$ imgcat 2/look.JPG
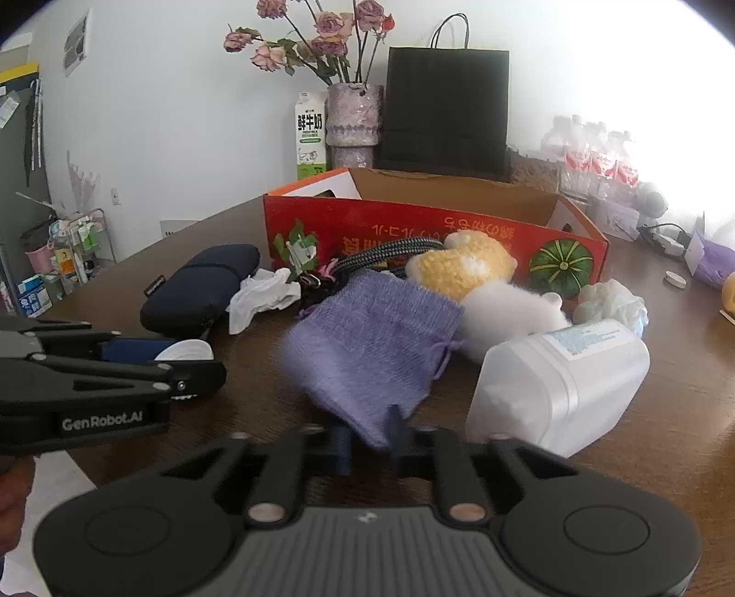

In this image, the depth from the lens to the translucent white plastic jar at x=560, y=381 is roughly 4.3 inches.
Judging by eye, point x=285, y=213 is 12.6 inches from the camera.
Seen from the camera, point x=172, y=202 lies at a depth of 43.7 inches.
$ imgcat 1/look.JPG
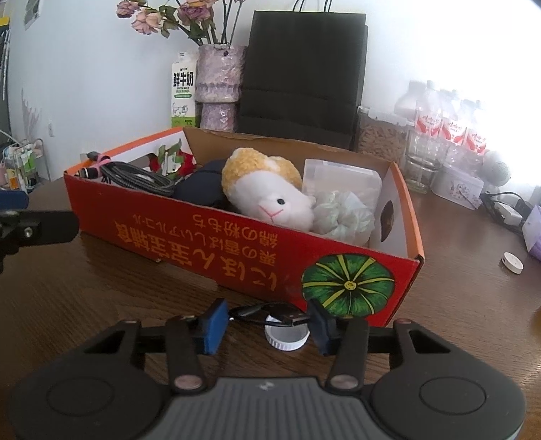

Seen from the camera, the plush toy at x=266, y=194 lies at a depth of 9.2 inches.
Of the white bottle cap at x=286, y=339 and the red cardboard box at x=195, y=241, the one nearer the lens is the white bottle cap.
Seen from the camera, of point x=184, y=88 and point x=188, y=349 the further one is point x=184, y=88.
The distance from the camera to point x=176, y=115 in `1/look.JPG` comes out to 25.9 inches.
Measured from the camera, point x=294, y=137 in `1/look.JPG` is 21.8 inches away.
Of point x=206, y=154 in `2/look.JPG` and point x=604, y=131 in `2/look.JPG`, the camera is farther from point x=206, y=154 in `2/look.JPG`.
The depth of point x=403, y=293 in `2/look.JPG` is 7.8 inches.
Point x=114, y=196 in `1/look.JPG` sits 7.6 inches from the camera.
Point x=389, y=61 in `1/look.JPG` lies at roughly 19.4 inches from the camera.
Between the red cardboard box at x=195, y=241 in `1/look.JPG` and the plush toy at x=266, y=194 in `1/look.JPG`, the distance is 3.1 inches.
